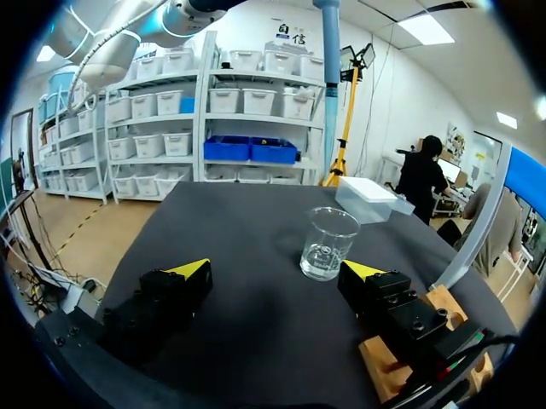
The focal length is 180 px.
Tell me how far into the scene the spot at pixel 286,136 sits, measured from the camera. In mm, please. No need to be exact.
2087 millimetres or so.
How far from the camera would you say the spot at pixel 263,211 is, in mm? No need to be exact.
The spot at pixel 263,211 sits about 369 millimetres away.
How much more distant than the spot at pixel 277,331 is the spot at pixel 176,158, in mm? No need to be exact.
Around 1379 millimetres, I think.
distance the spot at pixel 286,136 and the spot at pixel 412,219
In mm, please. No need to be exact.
About 1891 millimetres, straight-line.
